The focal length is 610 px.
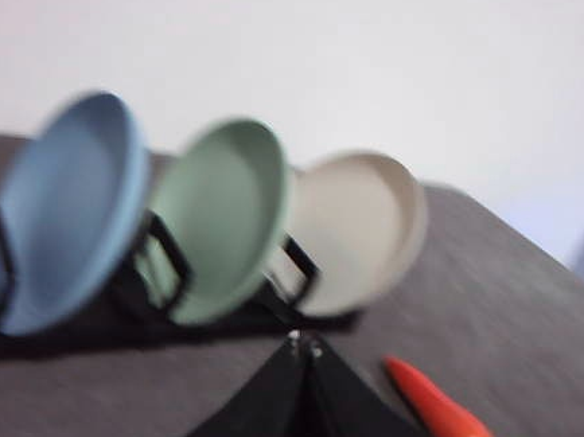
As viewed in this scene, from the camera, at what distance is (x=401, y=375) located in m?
0.595

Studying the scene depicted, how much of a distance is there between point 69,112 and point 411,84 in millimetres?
732

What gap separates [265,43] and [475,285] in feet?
1.541

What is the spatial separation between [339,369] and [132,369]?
1.399 ft

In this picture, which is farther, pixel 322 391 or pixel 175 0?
pixel 175 0

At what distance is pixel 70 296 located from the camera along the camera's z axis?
404mm

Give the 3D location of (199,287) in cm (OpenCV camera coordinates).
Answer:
(-8.3, 6.2, 55.2)

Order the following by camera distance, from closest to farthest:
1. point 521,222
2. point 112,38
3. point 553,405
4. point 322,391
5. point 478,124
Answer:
point 322,391 → point 553,405 → point 112,38 → point 478,124 → point 521,222

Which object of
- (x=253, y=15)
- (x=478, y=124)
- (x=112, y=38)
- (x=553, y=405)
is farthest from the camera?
(x=478, y=124)

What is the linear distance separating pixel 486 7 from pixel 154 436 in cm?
93.5

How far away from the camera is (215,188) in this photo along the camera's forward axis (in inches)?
23.79

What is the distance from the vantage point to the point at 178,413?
18.82 inches

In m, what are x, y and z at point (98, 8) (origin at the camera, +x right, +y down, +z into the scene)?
(-0.239, -0.260, 0.772)

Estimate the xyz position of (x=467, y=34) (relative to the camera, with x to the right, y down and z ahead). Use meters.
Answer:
(0.313, -0.329, 1.094)

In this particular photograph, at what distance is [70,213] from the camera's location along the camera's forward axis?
49.2 centimetres

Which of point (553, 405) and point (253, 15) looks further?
point (253, 15)

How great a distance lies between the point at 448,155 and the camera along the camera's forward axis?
1257 mm

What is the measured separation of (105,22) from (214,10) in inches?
5.82

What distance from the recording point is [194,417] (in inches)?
18.93

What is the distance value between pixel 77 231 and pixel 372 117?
2.378 ft

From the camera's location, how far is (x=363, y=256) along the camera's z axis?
62.1 centimetres

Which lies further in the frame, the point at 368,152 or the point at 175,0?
the point at 175,0

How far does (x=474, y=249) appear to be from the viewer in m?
0.995
